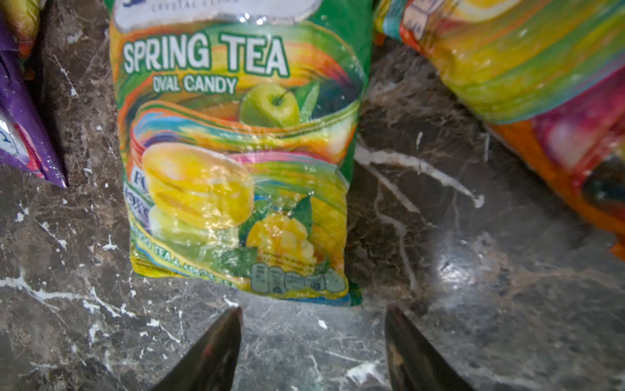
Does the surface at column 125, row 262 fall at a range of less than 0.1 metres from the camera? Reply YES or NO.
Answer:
NO
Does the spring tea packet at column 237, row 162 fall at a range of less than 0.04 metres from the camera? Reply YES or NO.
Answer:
NO
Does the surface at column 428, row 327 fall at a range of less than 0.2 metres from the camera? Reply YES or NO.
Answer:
YES
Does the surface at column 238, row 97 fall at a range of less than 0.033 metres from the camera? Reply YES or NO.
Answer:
NO
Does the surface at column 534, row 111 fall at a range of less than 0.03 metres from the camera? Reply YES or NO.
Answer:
NO
